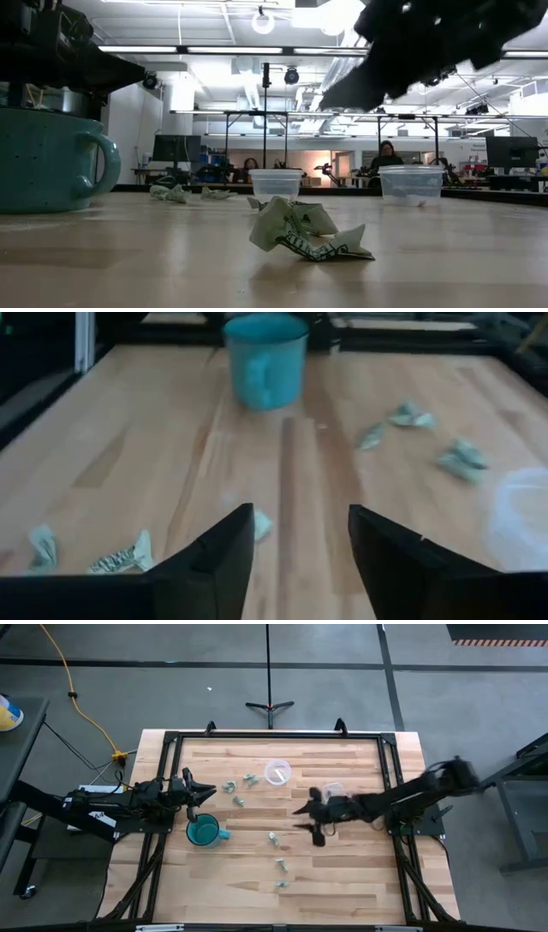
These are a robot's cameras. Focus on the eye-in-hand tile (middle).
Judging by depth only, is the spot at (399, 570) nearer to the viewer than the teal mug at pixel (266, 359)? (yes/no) yes
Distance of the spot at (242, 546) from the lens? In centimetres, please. roughly 8.3 centimetres
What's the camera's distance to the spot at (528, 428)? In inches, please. roughly 14.5 inches
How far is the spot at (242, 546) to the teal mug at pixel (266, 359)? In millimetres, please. roughly 280 millimetres
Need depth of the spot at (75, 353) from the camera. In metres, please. roughly 0.454 metres
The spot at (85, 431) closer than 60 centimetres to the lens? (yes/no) yes
